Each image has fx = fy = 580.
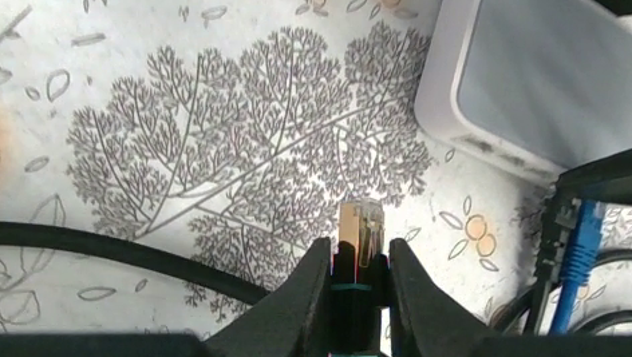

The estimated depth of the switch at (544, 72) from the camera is 0.196 meters.
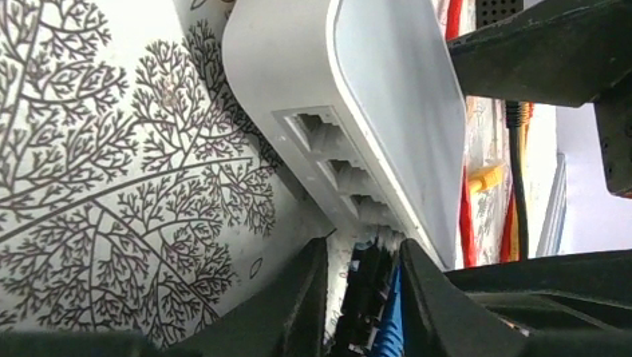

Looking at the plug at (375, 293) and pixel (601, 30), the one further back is pixel (601, 30).
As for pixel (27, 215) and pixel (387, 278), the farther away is pixel (387, 278).
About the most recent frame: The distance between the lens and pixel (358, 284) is 0.144 meters.
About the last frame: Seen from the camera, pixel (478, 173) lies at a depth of 0.294 meters.
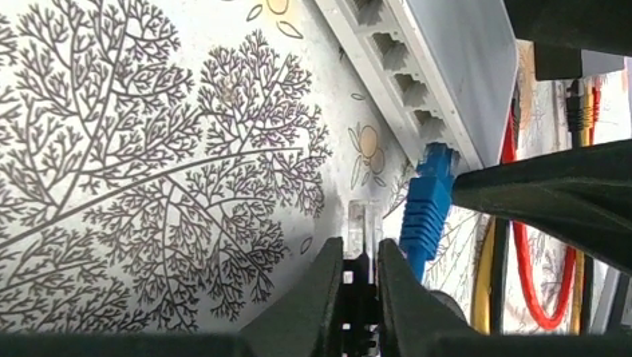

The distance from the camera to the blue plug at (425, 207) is 0.163 meters.
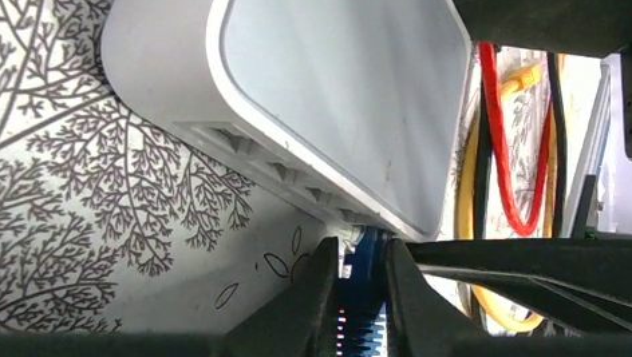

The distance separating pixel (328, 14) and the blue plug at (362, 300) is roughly 0.068 meters.
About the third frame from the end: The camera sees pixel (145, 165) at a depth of 0.102 meters.
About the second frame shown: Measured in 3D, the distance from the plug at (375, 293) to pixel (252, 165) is 0.045 meters.
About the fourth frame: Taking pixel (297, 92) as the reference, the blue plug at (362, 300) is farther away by 0.039 meters.
